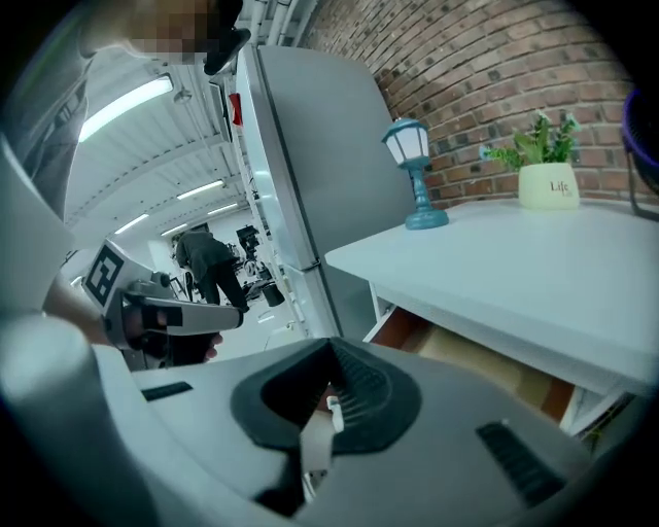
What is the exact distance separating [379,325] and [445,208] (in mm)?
569

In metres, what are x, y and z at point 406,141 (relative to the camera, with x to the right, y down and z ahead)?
(0.112, -0.177, 0.180)

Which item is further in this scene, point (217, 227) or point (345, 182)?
point (217, 227)

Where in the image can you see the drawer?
(470, 357)

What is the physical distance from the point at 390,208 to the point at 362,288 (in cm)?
29.9

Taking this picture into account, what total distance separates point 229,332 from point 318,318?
1.601 meters

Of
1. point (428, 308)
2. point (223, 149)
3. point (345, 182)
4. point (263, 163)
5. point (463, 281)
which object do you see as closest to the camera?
point (463, 281)

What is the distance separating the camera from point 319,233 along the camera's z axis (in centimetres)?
41.2

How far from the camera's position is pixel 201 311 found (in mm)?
125

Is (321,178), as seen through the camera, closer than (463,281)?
No

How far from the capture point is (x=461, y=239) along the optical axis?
137mm

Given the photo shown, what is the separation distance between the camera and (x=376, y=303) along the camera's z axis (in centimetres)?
26.1

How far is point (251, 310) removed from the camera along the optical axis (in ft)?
6.048

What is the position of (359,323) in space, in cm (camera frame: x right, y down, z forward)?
(10.5, 21.1, 51.4)

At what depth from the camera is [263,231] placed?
2.675 feet

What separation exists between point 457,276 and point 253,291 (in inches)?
103.32

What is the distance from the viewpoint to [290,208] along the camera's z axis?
36.3 cm

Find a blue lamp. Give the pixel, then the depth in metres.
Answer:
[415,170], 0.205 metres

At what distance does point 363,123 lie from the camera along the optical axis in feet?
1.395

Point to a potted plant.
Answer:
(545, 165)
